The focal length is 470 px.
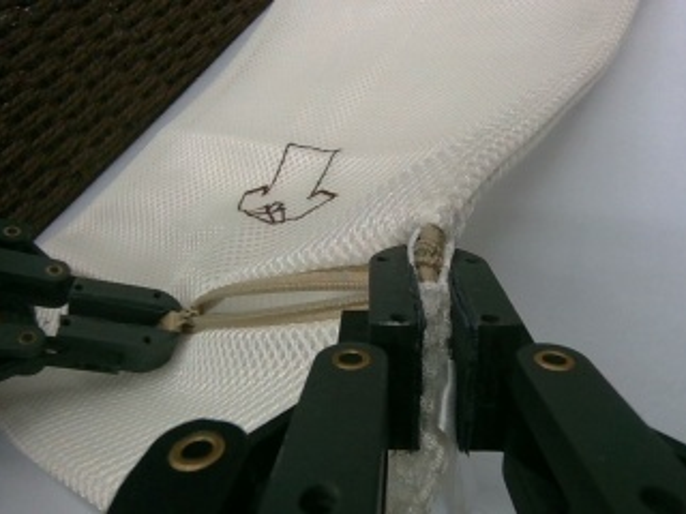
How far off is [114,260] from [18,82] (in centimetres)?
12.7

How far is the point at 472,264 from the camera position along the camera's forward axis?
9.7 cm

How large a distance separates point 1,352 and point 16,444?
73 millimetres

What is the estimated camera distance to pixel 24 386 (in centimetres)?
22.9

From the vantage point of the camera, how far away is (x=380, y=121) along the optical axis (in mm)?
266

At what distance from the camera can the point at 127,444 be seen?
18.2cm

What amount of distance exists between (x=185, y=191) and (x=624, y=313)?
24.1 cm

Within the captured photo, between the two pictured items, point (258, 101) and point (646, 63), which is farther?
point (258, 101)

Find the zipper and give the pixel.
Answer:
[284,292]

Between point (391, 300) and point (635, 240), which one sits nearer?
point (391, 300)

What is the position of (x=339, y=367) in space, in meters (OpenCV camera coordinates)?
(0.000, 0.016, 0.069)

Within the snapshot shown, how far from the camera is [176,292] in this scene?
0.231m

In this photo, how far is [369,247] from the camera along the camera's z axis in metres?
0.134

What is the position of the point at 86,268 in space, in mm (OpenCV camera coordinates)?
(-143, 7, 274)

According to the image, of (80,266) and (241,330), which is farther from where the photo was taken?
(80,266)

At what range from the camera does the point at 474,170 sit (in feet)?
0.450

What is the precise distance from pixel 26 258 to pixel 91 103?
0.601 ft

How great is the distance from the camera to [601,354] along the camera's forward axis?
0.146 meters
